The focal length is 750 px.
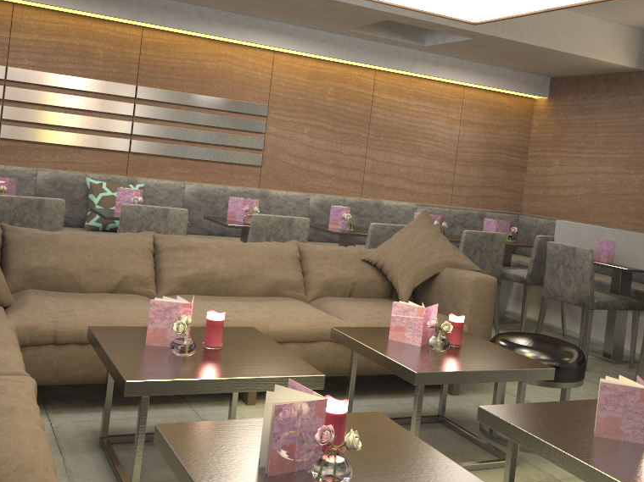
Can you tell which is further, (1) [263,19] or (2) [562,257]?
(1) [263,19]

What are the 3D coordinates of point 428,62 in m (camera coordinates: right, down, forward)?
(0.93, -1.56, 6.43)

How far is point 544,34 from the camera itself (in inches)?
219

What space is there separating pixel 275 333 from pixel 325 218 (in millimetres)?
2908

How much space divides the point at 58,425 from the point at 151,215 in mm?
1556

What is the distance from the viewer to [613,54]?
19.4 ft

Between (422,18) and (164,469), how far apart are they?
11.7ft

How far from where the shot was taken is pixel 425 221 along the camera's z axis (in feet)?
13.7

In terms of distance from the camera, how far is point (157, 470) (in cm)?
265

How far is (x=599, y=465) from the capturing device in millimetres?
2000

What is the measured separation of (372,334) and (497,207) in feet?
14.2

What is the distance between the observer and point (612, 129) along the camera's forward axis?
640cm

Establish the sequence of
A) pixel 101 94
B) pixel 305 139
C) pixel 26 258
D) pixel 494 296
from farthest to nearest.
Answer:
1. pixel 305 139
2. pixel 101 94
3. pixel 494 296
4. pixel 26 258

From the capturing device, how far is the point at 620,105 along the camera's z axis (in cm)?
632

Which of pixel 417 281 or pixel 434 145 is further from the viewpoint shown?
pixel 434 145

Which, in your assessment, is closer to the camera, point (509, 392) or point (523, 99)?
point (509, 392)

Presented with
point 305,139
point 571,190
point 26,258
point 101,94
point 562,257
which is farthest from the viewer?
point 571,190

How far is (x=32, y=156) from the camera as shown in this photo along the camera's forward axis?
5299mm

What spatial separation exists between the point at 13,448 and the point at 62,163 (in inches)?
158

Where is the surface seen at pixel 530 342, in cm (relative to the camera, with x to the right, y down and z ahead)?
(90, 44, 330)

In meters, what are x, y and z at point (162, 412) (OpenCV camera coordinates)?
(-0.67, 0.71, 3.21)

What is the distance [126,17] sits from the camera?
17.2ft

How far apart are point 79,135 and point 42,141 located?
0.26m
